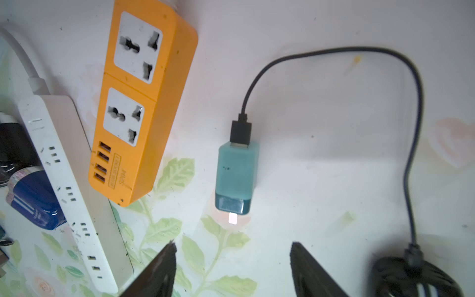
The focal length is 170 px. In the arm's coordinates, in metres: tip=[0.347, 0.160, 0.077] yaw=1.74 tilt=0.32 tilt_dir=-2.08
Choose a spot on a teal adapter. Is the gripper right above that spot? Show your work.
Teal adapter: at (238, 158)
Where the gripper would land: (244, 216)
Error right in the image ≈ -0.006 m
Error up in the image ≈ 0.041 m
Image right, in the arm's axes = (cos(yaw), sin(yaw)) = (cos(1.74), sin(1.74)) = (-0.168, 0.986)
Image up, in the arm's axes = (-sin(yaw), cos(yaw)) = (-0.986, -0.168)
Move = error right × image right + error up × image up = -0.006 × (-0.168, 0.986) + 0.041 × (-0.986, -0.168) = (-0.039, -0.013) m
Goal = tip + move = (0.347, 0.160) + (-0.039, -0.013) = (0.308, 0.147) m
Length of the move = √((-0.039)² + (-0.013)²) = 0.041 m
Lined up (within 0.02 m)? 0.041 ≥ 0.02, so no
